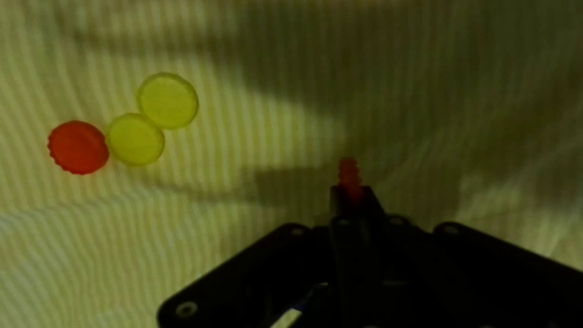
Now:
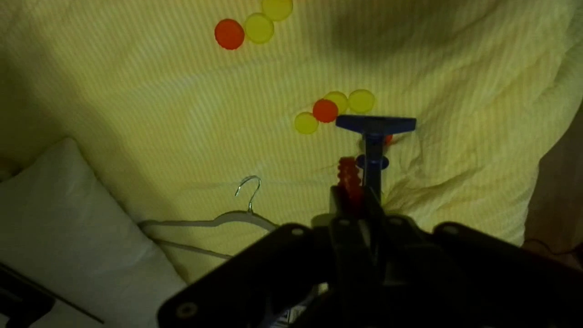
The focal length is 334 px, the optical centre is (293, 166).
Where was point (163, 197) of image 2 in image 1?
out of view
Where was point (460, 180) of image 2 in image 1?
out of view
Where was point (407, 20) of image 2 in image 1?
[396, 139]
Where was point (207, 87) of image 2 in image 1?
[38, 237]
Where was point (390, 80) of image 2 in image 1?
hidden
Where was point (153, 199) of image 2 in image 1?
out of view
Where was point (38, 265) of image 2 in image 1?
out of view
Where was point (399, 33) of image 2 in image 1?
[382, 157]
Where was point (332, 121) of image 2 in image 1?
hidden
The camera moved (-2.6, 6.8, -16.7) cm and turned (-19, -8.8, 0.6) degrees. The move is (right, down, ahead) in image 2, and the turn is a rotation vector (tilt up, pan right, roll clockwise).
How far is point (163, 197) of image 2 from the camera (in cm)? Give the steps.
Match in image 1: out of view, so can't triangulate
Depth by eye ≈ 55.7 cm
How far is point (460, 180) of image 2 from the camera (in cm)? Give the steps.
Match in image 1: out of view, so can't triangulate
Depth by eye ≈ 41.1 cm
